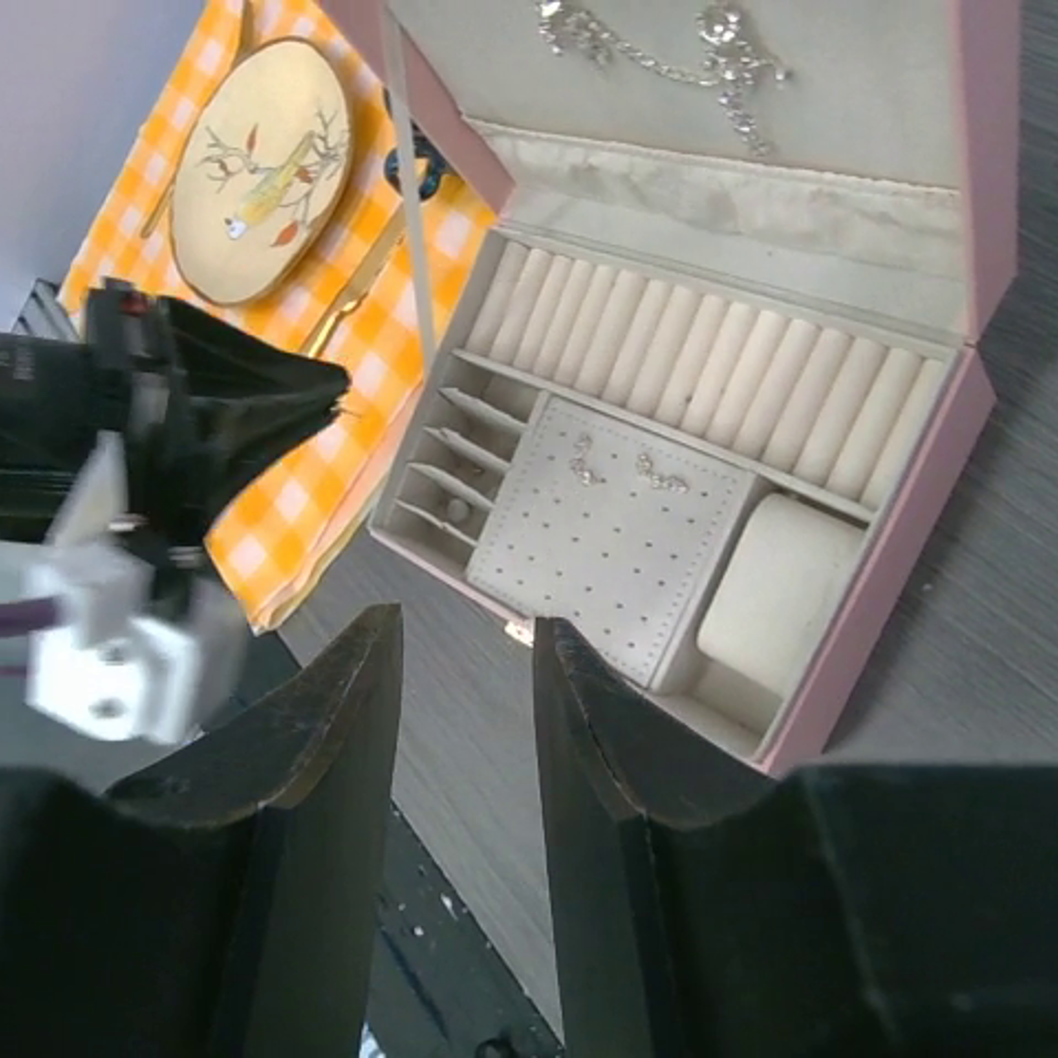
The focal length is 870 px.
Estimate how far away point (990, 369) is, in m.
0.359
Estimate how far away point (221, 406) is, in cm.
27.2
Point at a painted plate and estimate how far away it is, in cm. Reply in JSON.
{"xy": [263, 170], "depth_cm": 64.8}
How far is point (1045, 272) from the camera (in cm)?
35.0
